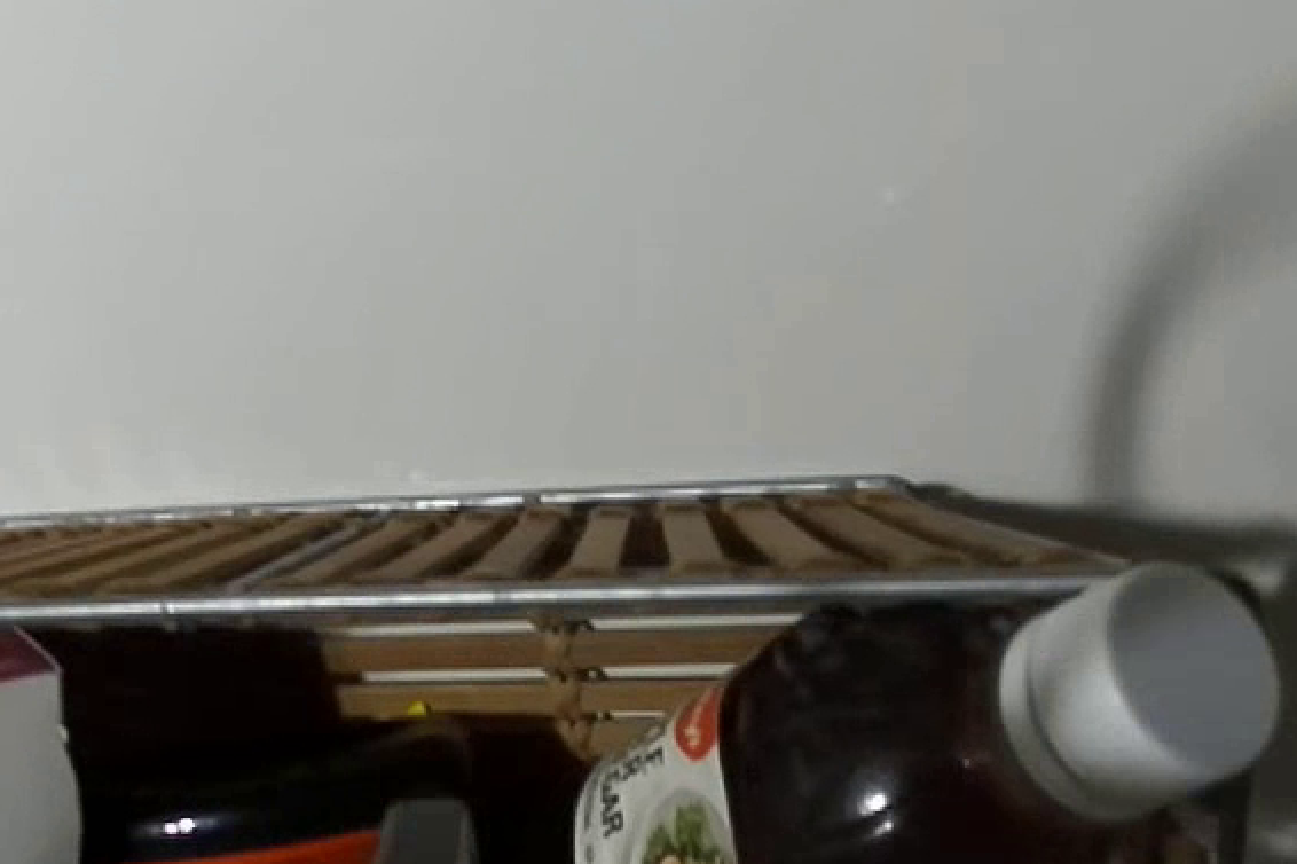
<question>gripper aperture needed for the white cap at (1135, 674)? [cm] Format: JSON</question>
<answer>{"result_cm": 3.5}</answer>
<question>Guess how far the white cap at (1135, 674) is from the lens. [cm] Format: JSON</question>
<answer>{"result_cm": 20.8}</answer>
